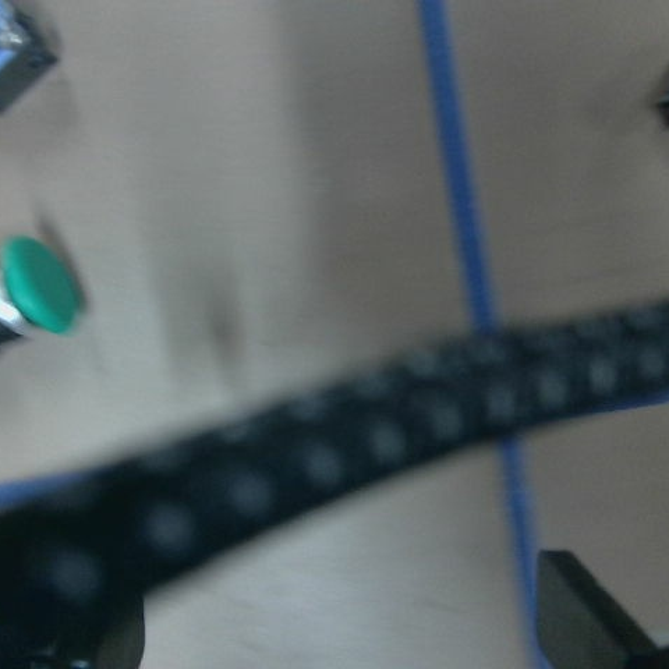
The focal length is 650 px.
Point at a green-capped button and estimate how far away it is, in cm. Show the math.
Position in the image: (39, 285)
Opposite edges: (7, 241), (70, 326)
Span in pixels = sqrt((70 - 7)^2 + (326 - 241)^2) = 106 px
Real span ≈ 3.7 cm
Distance = focal length * real span / span in pixels = 650 * 3.7 / 106 = 22.7 cm
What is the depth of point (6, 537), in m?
0.18
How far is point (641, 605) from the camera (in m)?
0.27
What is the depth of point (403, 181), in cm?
24.9
